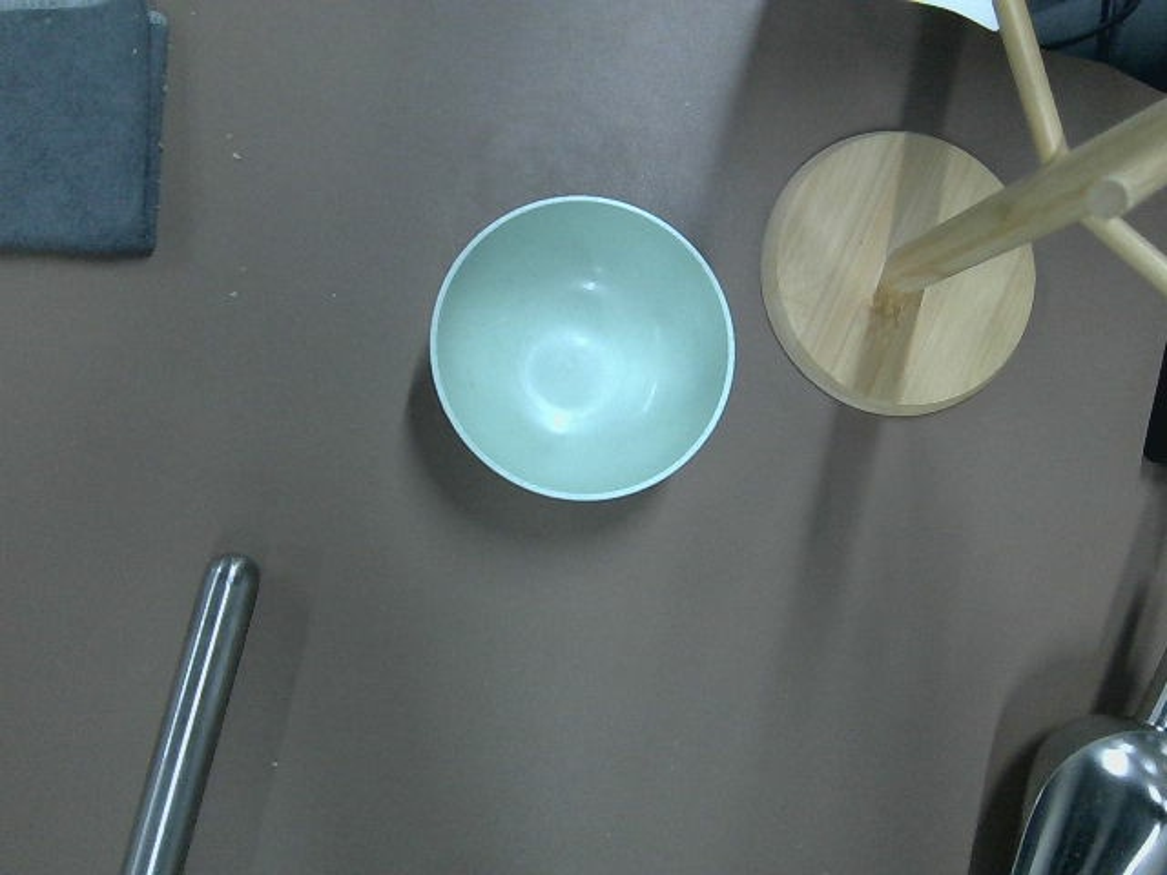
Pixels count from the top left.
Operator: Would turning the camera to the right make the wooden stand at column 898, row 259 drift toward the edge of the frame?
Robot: no
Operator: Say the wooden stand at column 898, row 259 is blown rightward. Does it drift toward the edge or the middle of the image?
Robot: the edge
